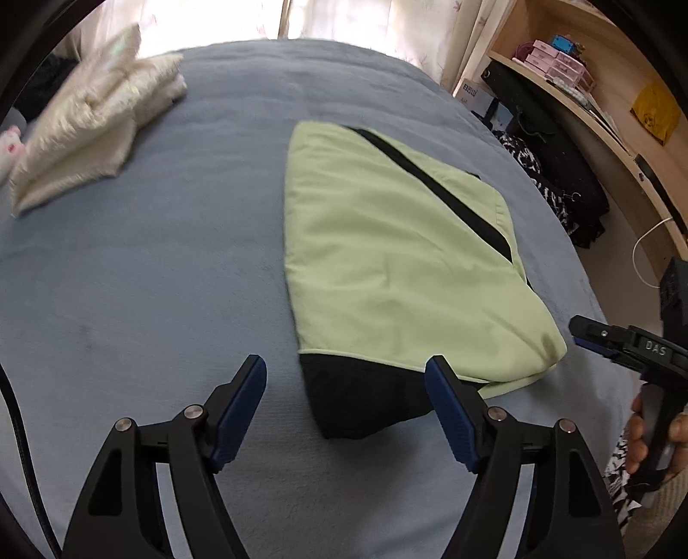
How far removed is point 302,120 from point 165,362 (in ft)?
1.19

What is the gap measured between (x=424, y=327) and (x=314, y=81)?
55.8 cm

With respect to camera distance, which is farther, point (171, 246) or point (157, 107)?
point (157, 107)

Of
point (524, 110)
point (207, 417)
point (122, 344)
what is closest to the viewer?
point (207, 417)

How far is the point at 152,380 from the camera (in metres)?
0.14

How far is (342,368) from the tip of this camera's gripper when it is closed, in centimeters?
2.5

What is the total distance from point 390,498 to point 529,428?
12.2 cm

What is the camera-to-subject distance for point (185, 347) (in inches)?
6.12

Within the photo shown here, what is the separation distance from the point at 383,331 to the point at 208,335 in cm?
11.7

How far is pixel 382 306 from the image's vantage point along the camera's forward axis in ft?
0.57

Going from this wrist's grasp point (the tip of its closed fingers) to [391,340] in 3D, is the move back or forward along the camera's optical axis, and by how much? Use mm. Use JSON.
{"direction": "forward", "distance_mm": 35}

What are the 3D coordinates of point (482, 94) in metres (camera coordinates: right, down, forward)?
(0.624, -0.862, 0.798)

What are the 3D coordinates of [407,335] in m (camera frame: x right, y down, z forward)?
(0.045, 0.029, 0.170)

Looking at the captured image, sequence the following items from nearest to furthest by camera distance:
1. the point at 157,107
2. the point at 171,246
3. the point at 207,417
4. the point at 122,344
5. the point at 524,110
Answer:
the point at 207,417, the point at 122,344, the point at 171,246, the point at 157,107, the point at 524,110

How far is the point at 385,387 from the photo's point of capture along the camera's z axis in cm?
15.3

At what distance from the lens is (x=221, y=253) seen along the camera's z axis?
0.20 metres

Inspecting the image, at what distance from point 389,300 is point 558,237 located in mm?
455

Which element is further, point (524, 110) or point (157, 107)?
point (524, 110)

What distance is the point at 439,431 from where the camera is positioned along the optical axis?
0.17m

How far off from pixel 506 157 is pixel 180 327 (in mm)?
692

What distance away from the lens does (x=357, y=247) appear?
19.9 cm

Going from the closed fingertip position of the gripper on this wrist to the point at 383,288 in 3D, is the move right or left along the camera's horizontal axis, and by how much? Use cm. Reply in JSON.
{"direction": "right", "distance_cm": 3.0}

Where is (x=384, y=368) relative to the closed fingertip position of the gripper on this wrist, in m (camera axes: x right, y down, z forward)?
(0.027, 0.012, 0.025)

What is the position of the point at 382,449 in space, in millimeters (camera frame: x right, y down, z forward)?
(28, 107, 156)

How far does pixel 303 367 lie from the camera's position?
6.41 inches

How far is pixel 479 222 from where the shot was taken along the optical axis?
269 millimetres

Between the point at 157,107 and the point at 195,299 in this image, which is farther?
the point at 157,107
